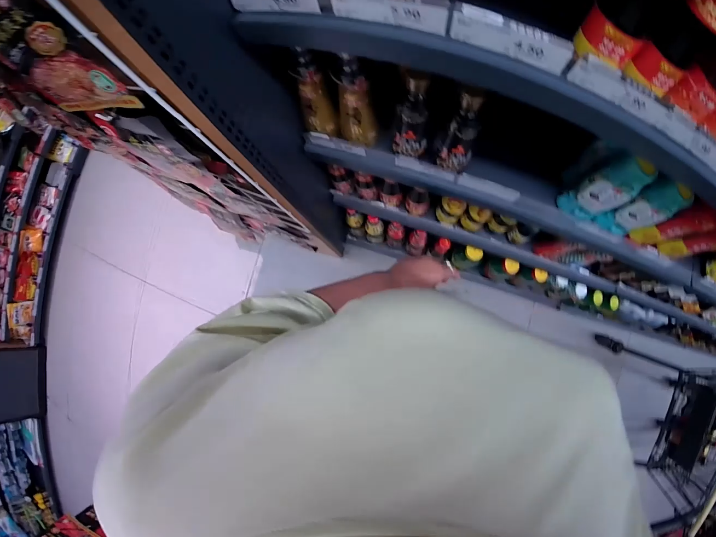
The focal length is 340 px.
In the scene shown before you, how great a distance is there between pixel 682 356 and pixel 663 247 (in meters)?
1.38

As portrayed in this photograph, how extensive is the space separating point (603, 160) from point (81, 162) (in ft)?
8.86

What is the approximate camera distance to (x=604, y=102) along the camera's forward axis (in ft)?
0.69

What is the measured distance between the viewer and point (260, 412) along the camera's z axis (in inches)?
6.05

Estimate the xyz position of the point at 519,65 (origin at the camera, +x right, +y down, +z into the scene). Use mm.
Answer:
(136, -173, 223)

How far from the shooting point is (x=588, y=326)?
46.86 inches

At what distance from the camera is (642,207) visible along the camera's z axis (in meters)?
0.37

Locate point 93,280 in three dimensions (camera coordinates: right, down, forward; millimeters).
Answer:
(-1659, 99, 1613)

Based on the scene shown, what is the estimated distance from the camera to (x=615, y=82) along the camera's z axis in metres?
0.18

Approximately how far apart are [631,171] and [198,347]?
0.52 metres

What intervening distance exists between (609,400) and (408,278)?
0.33 m

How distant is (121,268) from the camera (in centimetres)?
162.3

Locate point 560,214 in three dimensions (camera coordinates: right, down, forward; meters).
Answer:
(0.356, -0.093, 0.509)

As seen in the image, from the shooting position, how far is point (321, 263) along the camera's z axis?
1.53 meters

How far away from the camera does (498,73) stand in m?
0.24

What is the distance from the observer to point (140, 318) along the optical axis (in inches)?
63.52
